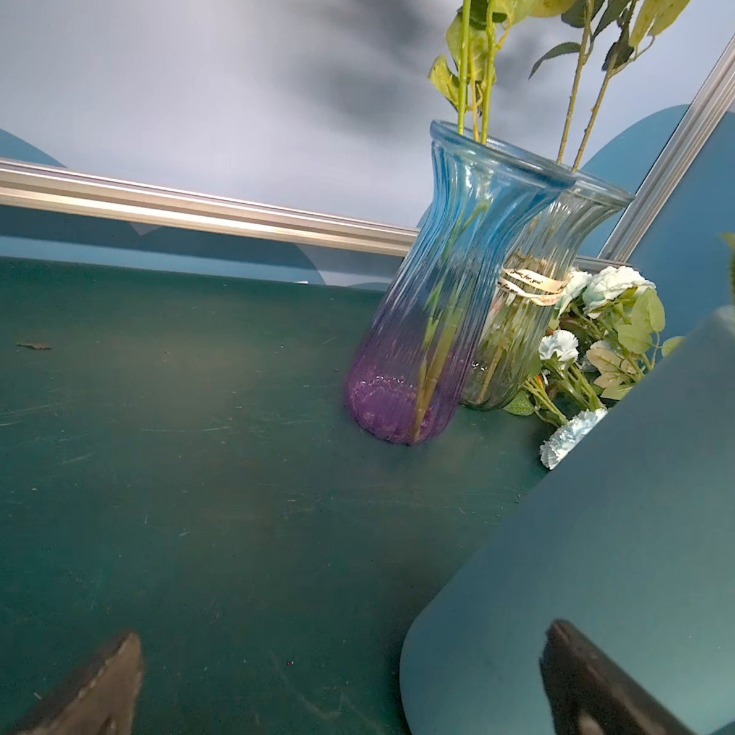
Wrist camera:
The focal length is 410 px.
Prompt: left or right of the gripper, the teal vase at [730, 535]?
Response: Right

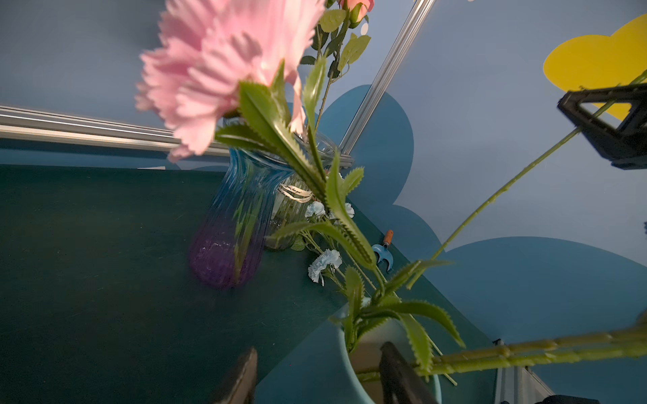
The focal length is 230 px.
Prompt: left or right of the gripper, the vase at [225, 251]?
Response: Left

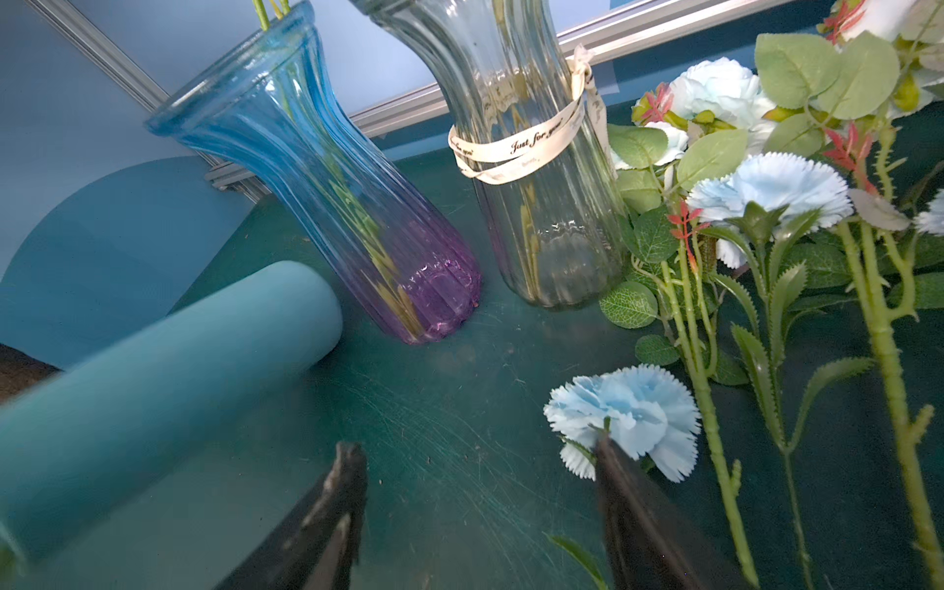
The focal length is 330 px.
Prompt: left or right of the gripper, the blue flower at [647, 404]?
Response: Right

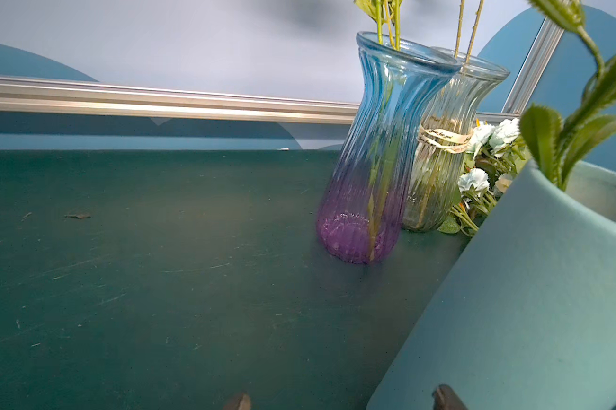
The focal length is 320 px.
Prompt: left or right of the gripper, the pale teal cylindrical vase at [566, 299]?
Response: Right

